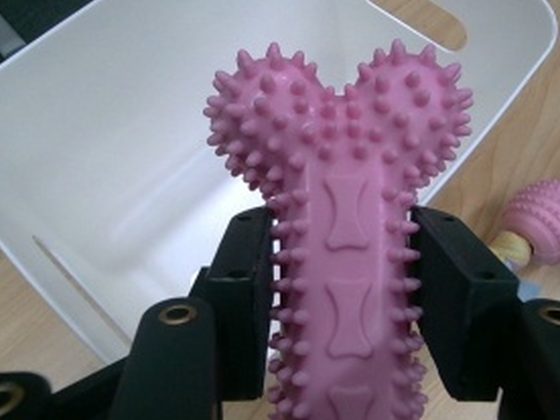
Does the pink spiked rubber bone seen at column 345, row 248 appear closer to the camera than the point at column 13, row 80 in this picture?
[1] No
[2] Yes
2
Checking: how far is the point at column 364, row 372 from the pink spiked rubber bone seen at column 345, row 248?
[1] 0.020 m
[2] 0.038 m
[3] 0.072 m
1
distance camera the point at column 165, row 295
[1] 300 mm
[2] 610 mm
1
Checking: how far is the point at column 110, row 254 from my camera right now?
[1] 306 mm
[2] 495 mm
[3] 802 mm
1
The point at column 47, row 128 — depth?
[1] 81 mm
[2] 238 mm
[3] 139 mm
2
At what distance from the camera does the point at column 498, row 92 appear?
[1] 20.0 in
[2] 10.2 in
2
